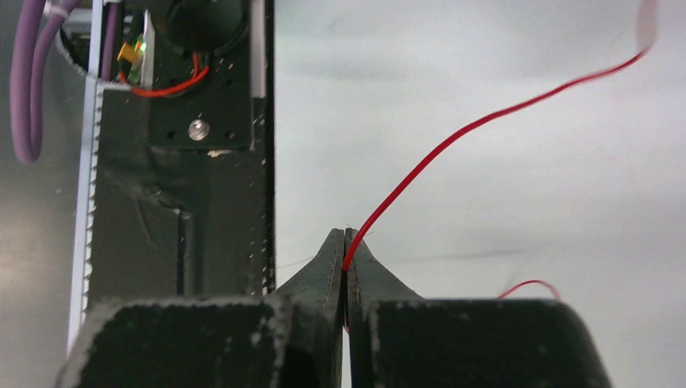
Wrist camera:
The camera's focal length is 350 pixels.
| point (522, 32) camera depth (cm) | 31.0 |
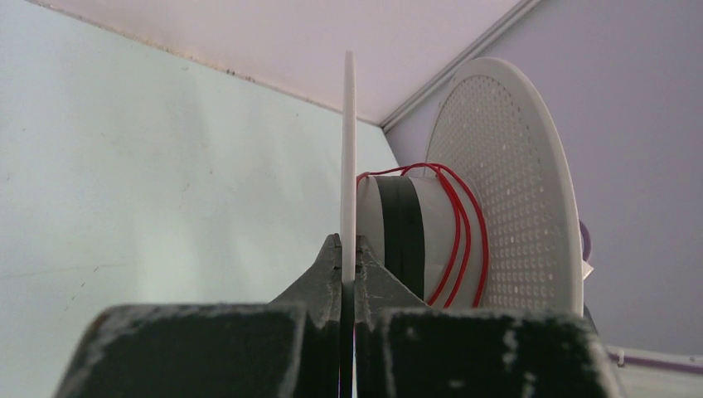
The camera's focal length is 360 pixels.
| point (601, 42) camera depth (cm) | 75.4 |
